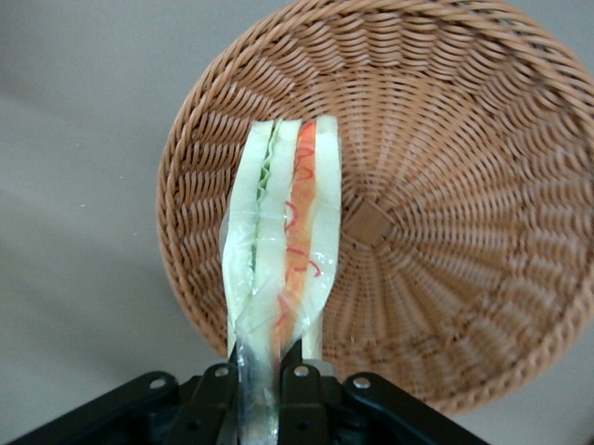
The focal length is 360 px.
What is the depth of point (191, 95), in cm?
22.3
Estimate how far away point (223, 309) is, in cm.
28.3
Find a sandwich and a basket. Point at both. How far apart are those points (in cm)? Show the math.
Sandwich: pixel (278, 246), depth ≈ 15.1 cm
Basket: pixel (427, 148), depth ≈ 25.1 cm
Difference in the image plane ≈ 11.6 cm
Depth difference = 25.1 - 15.1 = 10.0 cm
Distance = √(difference in the image plane² + depth difference²) = √(11.6² + 10.0²) = 15.3 cm
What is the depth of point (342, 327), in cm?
30.0
